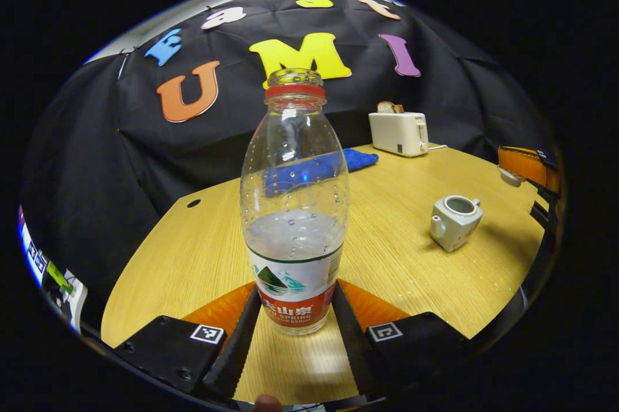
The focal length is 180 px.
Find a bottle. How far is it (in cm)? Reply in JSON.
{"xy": [294, 206], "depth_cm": 8.6}
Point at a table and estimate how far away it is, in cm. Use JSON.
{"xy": [408, 268], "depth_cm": 18.0}
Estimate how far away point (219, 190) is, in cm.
60.7
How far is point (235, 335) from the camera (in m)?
0.070
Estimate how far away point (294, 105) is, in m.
0.081
